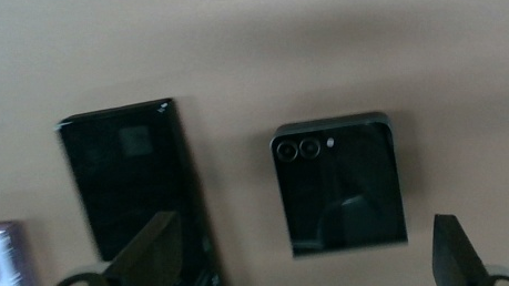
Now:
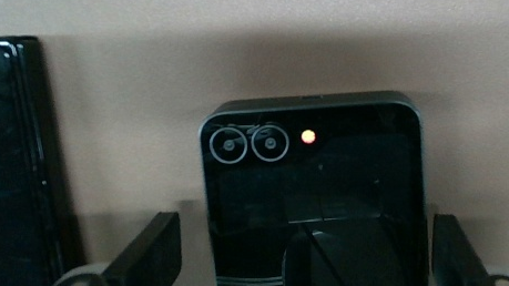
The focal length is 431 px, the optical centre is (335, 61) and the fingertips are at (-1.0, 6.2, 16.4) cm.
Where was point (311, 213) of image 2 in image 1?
[337, 190]
